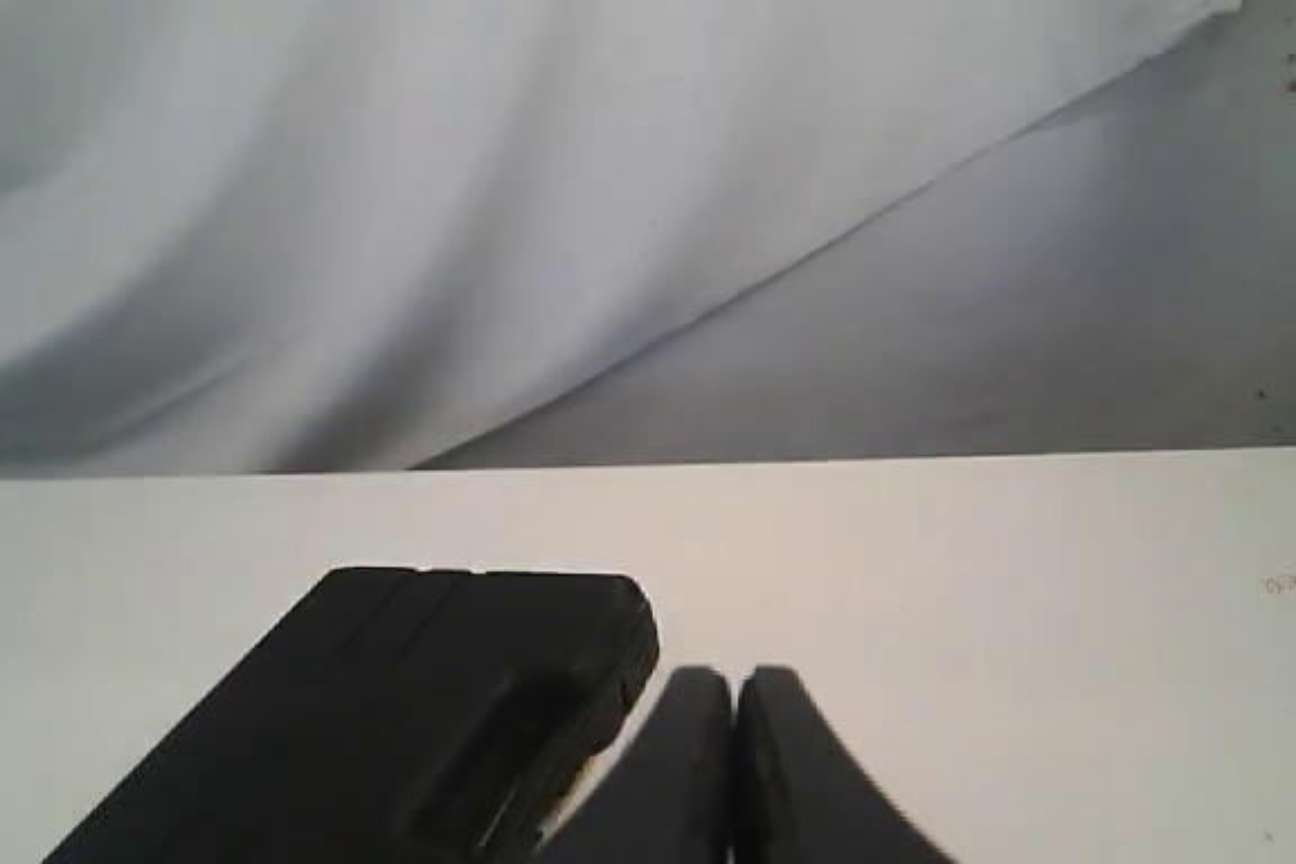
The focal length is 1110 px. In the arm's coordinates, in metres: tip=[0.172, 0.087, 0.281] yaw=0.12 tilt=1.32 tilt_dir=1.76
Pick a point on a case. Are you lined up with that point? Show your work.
Case: pixel (340, 788)
Spot straight below the gripper: below the picture
Gap right in the picture ≈ -0.236 m
Gap up in the picture ≈ 0.261 m
Picture right, in the arm's axes = (cos(yaw), sin(yaw)) = (cos(0.12), sin(0.12)) = (0.993, 0.120)
Picture up, in the arm's axes = (-sin(yaw), cos(yaw)) = (-0.120, 0.993)
Move = gap right * picture right + gap up * picture up = -0.236 * (0.993, 0.120) + 0.261 * (-0.120, 0.993) = (-0.266, 0.231) m
New position = tip + move = (0.172, 0.087) + (-0.266, 0.231) = (-0.094, 0.318) m
Length of the move = sqrt((-0.266)^2 + 0.231^2) = 0.352 m
Lined up (within 0.02 m)? 0.352 >= 0.02, so no
